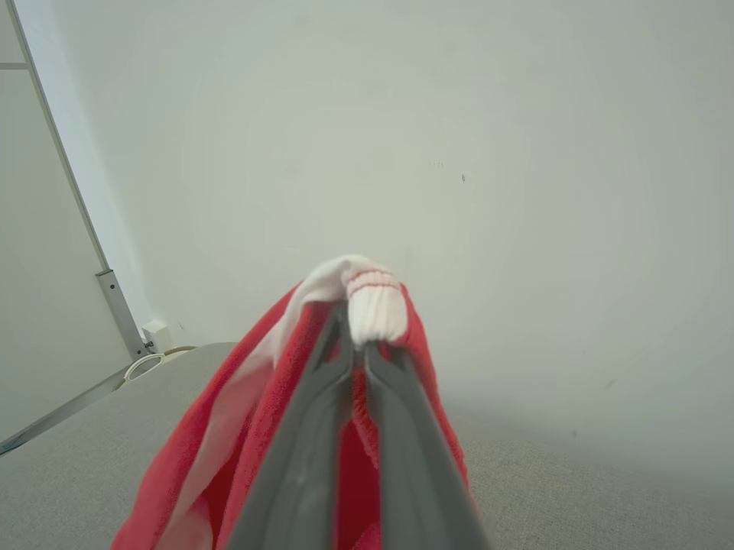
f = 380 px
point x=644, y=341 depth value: 38 centimetres
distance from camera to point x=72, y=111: 81 centimetres
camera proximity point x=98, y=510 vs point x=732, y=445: Point x=98, y=510
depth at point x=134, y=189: 78 centimetres
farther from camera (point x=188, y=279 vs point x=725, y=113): Point x=188, y=279
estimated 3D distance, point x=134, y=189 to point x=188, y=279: 22 centimetres
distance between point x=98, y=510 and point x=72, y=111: 87 centimetres
